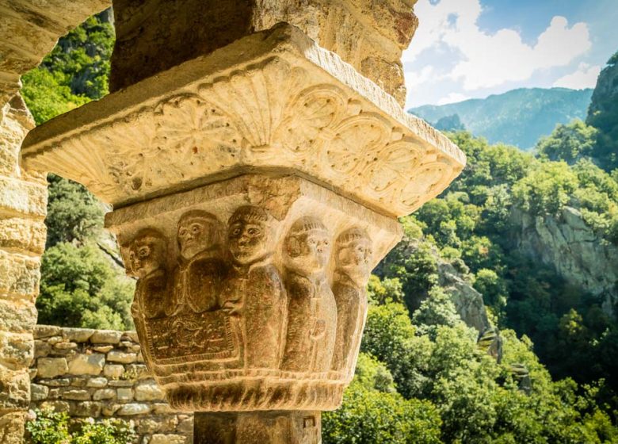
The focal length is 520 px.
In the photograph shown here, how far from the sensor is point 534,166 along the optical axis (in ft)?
132

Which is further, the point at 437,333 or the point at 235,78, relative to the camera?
the point at 437,333

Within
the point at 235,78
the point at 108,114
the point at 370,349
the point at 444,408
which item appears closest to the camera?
the point at 235,78

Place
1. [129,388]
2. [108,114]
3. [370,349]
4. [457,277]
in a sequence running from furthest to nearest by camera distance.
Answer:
[457,277] > [370,349] > [129,388] > [108,114]

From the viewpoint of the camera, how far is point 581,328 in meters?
28.1

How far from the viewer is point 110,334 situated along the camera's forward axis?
507 cm

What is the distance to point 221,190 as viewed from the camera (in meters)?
1.30

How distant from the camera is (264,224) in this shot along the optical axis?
1271mm

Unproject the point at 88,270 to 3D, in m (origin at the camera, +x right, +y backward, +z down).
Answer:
(-4.32, -10.26, 0.95)

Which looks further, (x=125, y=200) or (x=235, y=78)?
(x=125, y=200)

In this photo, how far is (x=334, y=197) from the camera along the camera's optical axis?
1.40 metres

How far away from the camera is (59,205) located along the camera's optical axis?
11.7 m

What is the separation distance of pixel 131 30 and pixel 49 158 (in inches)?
17.0

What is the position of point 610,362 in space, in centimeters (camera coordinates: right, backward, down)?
(1492, -2594, 696)

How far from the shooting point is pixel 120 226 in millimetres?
1507

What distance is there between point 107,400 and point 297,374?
432cm

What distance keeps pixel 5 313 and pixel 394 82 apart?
204 cm

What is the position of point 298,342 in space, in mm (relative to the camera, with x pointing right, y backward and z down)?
(-26, -1262, 289)

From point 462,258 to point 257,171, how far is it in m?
34.0

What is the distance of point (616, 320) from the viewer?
92.7ft

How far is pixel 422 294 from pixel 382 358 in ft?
28.0

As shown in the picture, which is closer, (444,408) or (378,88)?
(378,88)

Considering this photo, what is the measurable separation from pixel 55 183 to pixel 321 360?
1236 centimetres
